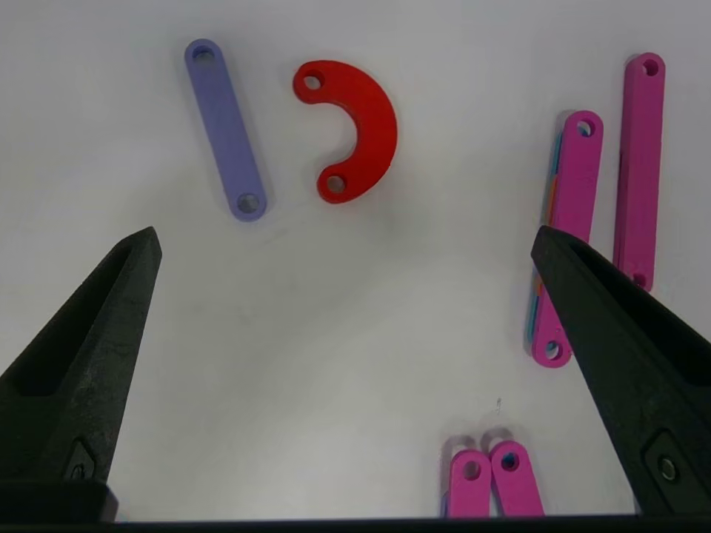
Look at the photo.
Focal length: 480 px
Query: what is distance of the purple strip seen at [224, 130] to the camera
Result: Somewhere near 22.1 centimeters.
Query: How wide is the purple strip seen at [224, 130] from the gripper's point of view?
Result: About 1.8 centimeters.
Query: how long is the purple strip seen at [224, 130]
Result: Somewhere around 8.7 centimeters.
